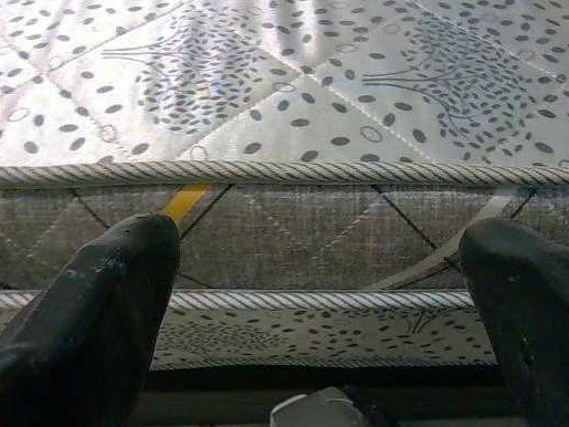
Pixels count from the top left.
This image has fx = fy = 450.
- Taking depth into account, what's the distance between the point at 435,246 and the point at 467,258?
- approx. 12.1 cm
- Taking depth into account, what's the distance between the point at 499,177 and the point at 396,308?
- approx. 8.7 cm
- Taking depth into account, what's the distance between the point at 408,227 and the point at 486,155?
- approx. 5.2 cm
